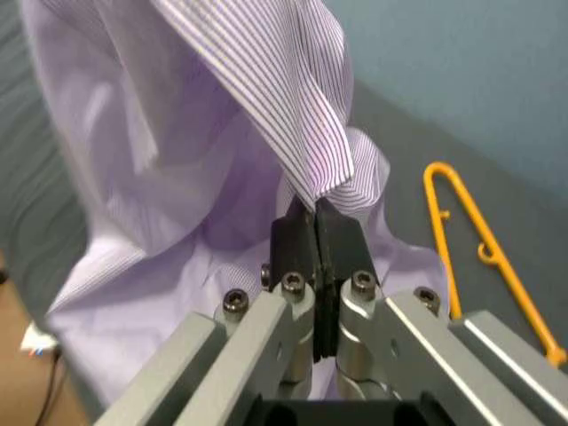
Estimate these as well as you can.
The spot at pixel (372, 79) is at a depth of 59 centimetres.
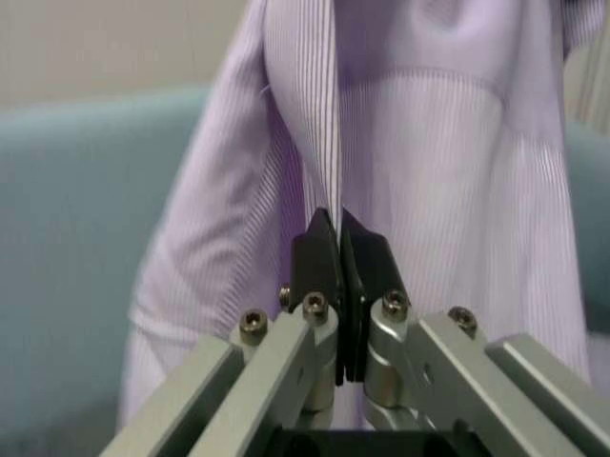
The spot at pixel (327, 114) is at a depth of 13 centimetres.
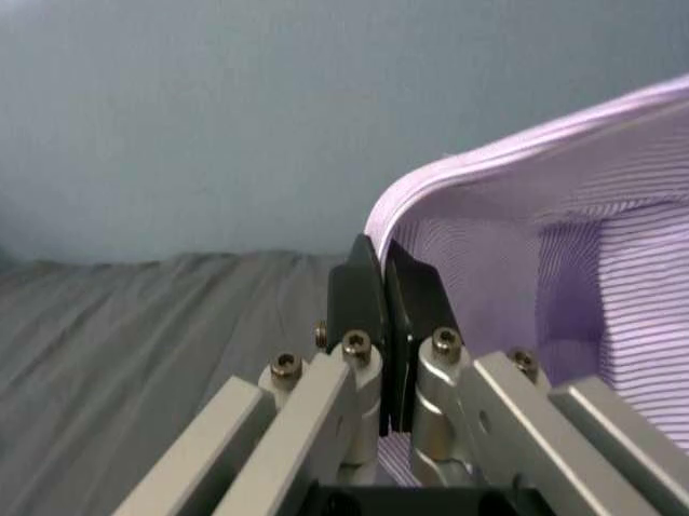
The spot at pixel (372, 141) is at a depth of 46 centimetres.
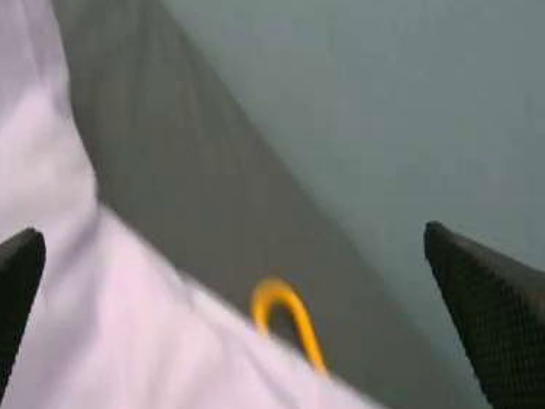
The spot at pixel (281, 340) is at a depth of 40 centimetres.
